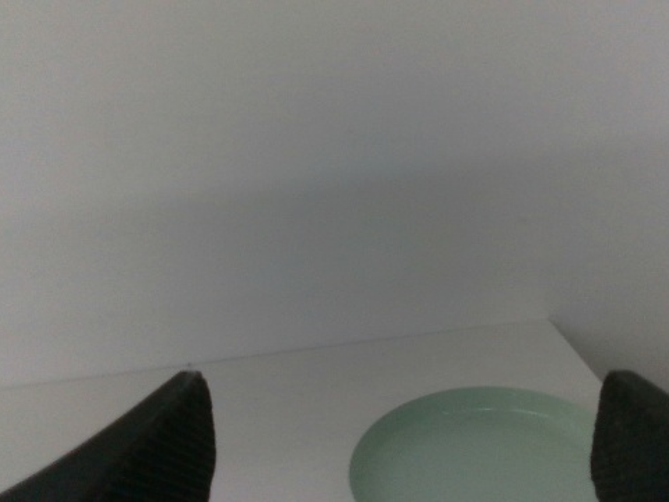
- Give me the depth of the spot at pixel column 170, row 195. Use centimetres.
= 62.2
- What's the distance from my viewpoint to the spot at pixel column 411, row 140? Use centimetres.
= 61.5
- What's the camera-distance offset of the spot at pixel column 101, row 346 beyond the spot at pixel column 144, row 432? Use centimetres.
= 57.2
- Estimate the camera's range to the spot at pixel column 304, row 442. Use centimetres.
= 50.3
